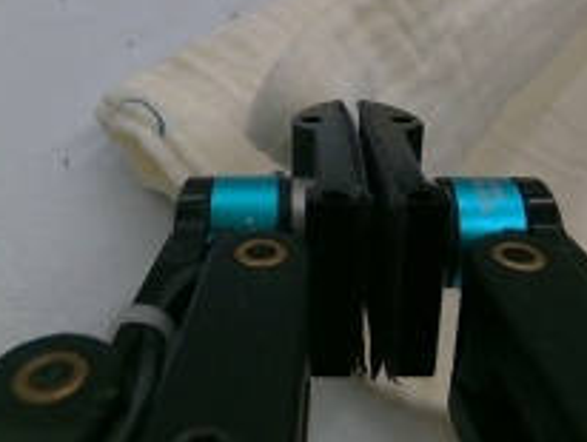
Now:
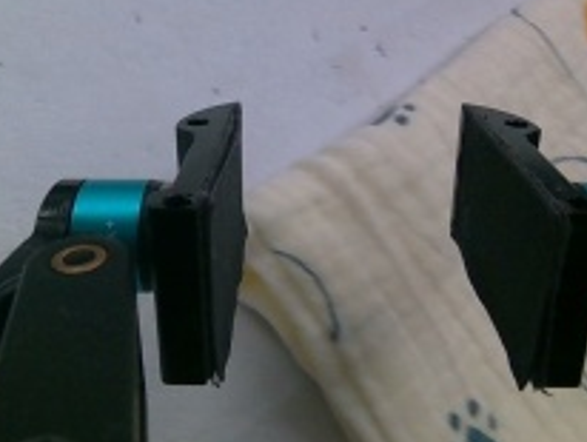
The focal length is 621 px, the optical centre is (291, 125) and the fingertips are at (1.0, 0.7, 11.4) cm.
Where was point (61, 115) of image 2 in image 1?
[0, 76]
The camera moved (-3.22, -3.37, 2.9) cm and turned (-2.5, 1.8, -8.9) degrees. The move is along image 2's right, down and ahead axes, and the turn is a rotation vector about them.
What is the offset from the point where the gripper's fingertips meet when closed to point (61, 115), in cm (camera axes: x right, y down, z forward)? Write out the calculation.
Match in image 1: (0, 76)
Lens distortion: small
Corrected for the turn = (0, 76) rotated by (2.5, -1.8, 8.9) degrees = (-12, 1)
Shift in y = 1 - 115 = -114 px
Pixels from centre = 1 - 125 = -124 px
Depth = (focal length * move down - pixels from centre * move ahead) / shift = (621 * (-3.37) - (-124) * 2.9) / (-114) = (-2092.77 - (-359.6)) / (-114) = -1733.17 / (-114) = 15.2 cm
Right of the camera = (x - centre x) * depth / focal length = (61 - 291) * 15.2 / 621 = -5.6 cm
Down from the camera = (y - centre y) * depth / focal length = (115 - 125) * 15.2 / 621 = -0.2 cm
Offset = (right, down, depth) - fingertips = (-5.6, -0.2, 15.2) - (1.0, 0.7, 11.4) = (-6.6, -0.9, 3.8) cm
Between the fingers? no
